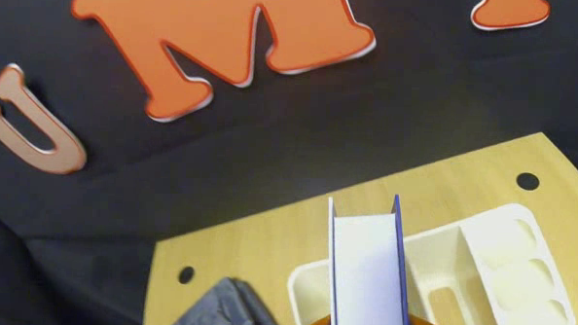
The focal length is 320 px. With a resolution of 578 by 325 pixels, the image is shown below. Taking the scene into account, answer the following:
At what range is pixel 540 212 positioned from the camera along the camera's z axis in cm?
46.1

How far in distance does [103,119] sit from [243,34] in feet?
0.920

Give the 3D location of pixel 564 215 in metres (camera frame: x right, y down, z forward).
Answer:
(0.536, 0.107, 0.428)

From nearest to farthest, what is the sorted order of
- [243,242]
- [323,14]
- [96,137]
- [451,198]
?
[323,14] < [96,137] < [451,198] < [243,242]

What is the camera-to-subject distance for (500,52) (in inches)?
15.75

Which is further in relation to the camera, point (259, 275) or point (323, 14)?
point (259, 275)

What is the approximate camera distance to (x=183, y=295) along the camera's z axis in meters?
0.642

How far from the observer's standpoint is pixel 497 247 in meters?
0.324

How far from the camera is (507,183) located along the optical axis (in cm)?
54.5

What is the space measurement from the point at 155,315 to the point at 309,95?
651 millimetres

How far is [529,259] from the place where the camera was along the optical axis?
29.8cm

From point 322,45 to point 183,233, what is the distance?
596 mm

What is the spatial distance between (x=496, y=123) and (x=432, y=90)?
0.668ft

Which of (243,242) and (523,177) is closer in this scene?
(523,177)

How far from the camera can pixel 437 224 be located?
1.790 feet

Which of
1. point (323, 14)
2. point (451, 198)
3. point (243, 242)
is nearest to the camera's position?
point (323, 14)

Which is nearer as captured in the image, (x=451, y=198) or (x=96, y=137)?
(x=96, y=137)

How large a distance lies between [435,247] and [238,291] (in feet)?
1.306

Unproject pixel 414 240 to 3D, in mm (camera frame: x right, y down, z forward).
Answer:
(163, 117, 375)

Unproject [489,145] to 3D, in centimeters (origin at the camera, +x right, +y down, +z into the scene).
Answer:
(45.4, -5.6, 60.8)

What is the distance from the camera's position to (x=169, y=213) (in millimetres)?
677

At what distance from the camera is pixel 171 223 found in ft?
2.317

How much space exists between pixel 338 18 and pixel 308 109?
0.580ft
